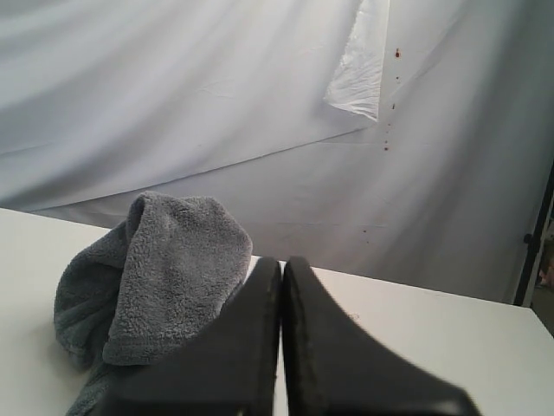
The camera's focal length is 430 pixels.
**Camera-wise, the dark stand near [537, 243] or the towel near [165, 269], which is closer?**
towel

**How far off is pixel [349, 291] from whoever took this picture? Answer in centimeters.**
64.9

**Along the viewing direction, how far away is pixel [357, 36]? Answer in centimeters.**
110.1

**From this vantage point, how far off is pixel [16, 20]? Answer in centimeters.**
117.7

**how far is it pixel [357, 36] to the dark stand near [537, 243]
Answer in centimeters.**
72.9

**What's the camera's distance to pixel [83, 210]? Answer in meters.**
1.300

